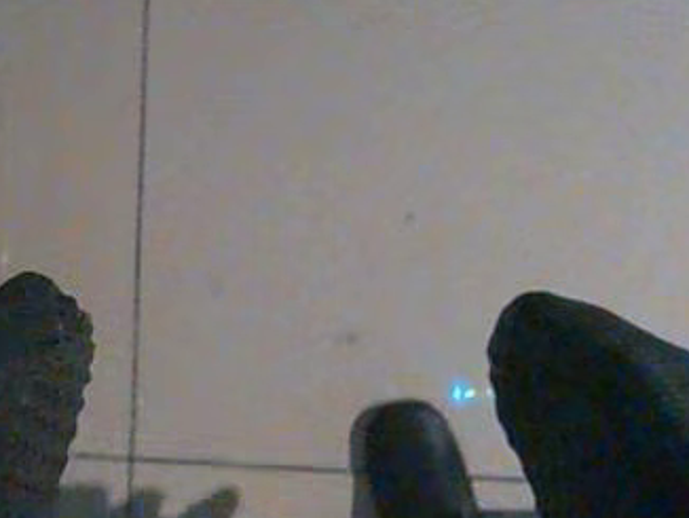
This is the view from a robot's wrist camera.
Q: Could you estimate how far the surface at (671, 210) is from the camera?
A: 25.5 inches
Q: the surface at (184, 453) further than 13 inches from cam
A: Yes
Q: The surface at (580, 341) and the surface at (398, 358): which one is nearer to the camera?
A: The surface at (580, 341)
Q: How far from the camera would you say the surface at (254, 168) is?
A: 25.8 inches
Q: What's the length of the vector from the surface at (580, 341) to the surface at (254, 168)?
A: 22.8 inches
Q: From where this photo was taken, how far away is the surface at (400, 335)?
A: 25.4 inches
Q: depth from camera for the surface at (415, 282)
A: 25.5 inches
